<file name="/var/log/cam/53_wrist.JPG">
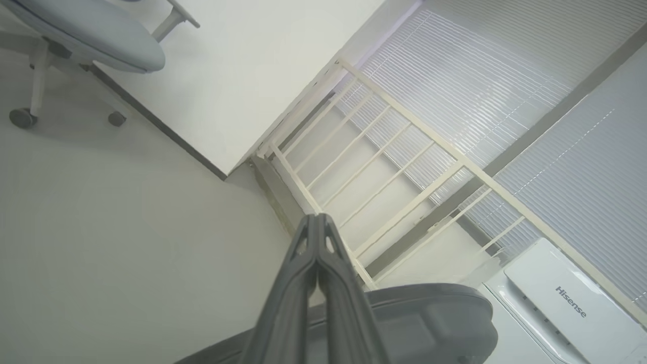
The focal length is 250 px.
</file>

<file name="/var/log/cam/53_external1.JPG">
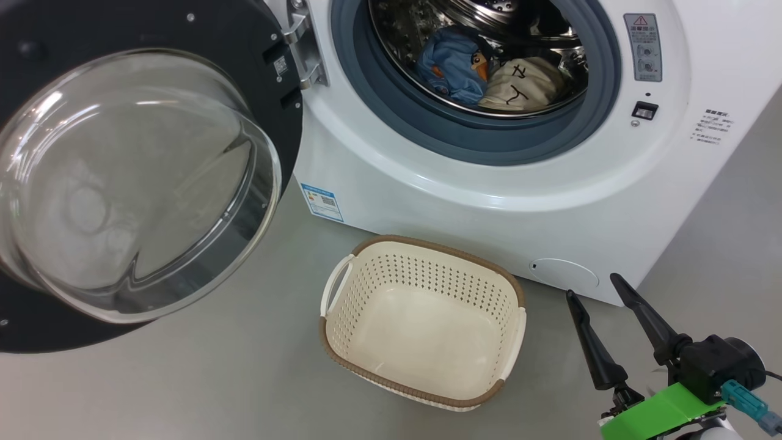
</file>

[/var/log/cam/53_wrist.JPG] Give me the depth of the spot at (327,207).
1.43 m.

